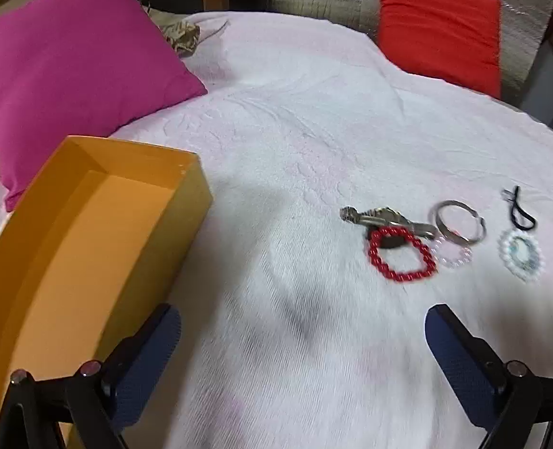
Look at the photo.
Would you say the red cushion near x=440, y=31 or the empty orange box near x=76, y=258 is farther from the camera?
the red cushion
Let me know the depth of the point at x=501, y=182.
about 0.317 m
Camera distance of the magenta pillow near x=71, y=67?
about 0.308 m
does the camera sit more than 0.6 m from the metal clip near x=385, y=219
nope
